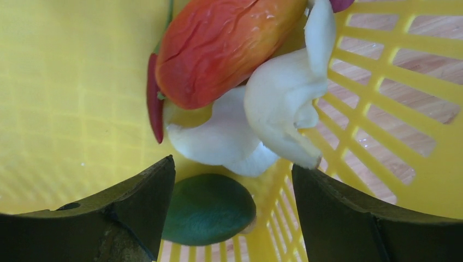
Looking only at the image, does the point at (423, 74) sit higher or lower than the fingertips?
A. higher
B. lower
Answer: A
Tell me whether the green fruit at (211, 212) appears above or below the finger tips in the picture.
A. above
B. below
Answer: B
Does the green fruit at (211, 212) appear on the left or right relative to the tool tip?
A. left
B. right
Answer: A
